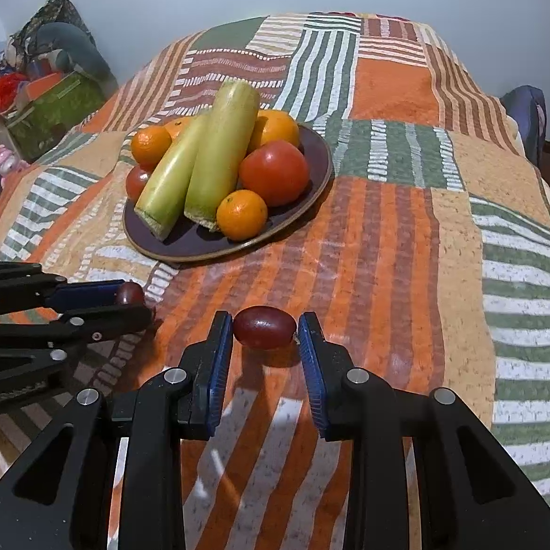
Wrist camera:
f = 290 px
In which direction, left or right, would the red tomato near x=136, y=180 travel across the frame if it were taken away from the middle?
left
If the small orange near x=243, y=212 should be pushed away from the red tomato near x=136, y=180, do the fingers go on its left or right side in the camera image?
left
